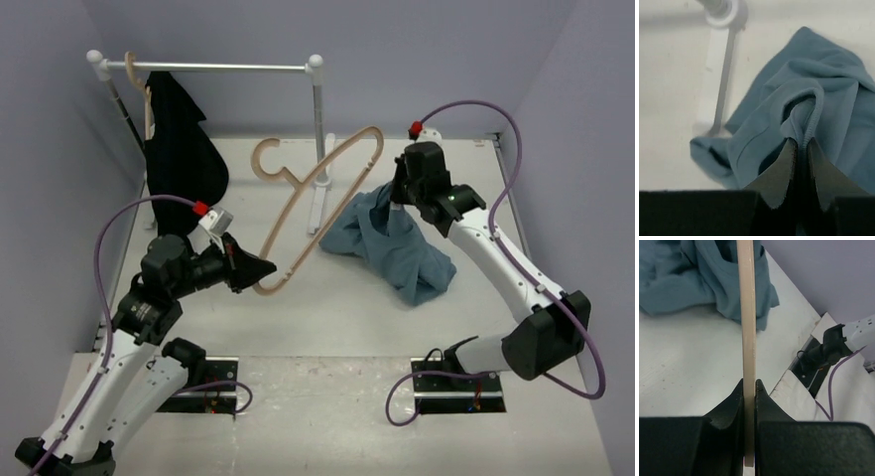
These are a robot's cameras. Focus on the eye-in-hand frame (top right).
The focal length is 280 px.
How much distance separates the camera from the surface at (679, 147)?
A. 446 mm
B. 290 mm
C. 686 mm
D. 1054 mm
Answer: A.
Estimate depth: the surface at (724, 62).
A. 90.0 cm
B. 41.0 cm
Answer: B.
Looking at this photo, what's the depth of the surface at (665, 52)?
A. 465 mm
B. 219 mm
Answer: A.
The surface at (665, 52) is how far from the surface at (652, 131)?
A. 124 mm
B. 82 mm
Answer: A.
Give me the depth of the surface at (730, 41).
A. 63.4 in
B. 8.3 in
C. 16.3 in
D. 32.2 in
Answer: C.
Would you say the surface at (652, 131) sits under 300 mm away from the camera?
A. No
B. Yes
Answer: A.
